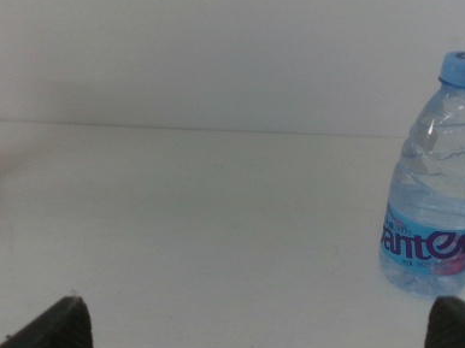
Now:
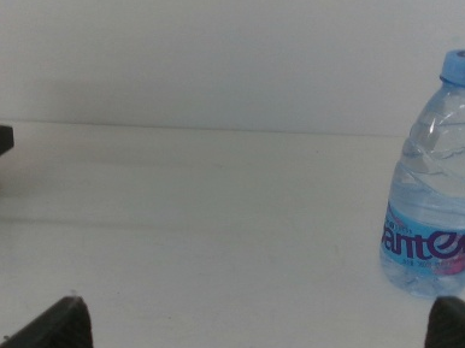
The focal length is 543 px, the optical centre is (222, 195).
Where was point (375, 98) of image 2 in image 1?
[374, 98]
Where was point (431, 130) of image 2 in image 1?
[430, 131]
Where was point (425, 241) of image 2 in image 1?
[425, 241]
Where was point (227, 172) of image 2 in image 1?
[227, 173]
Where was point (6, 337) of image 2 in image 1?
[8, 336]
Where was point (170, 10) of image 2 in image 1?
[170, 11]
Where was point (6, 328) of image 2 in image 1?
[7, 327]
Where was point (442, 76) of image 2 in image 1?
[441, 77]
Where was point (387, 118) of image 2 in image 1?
[386, 119]
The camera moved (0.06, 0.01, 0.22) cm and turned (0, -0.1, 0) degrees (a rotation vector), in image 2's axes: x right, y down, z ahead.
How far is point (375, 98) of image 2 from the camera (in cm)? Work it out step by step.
In image 1: (374, 98)
Lens distortion: small
With the camera's turn undone = (374, 98) rotated by (0, 0.1, 0) degrees = (375, 98)
Shift in x = 375 - 375 = 0 px, too small to triangulate
Depth by eye ≈ 61.7 cm
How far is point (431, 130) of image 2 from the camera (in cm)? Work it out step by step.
In image 1: (430, 131)
Lens distortion: small
With the camera's turn undone = (430, 131) rotated by (0, 0.1, 0) degrees = (431, 131)
Shift in y = 131 - 130 = 1 px, too small to triangulate
Depth by eye ≈ 34.4 cm
